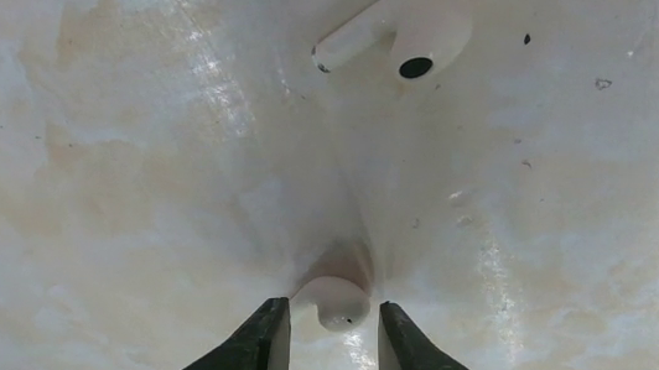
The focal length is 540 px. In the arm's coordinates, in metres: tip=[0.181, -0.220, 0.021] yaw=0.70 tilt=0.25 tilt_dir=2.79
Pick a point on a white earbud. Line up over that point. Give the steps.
White earbud: at (418, 12)
Spot straight below the gripper: (330, 312)
Gap right in the image: about 0.017 m
Gap up in the image: about 0.080 m
Image right, in the arm's axes = (cos(yaw), sin(yaw)) = (cos(0.70), sin(0.70)) = (0.765, 0.644)
Image up, in the arm's axes = (-sin(yaw), cos(yaw)) = (-0.644, 0.765)
Move = gap right * image right + gap up * image up = 0.017 * (0.765, 0.644) + 0.080 * (-0.644, 0.765) = (-0.039, 0.072) m
Target = tip + move = (0.181, -0.220) + (-0.039, 0.072) = (0.142, -0.148) m
Distance to move = sqrt((-0.039)^2 + 0.072^2) = 0.082 m
Lined up before the move (within 0.02 m)? 0.082 >= 0.02, so no
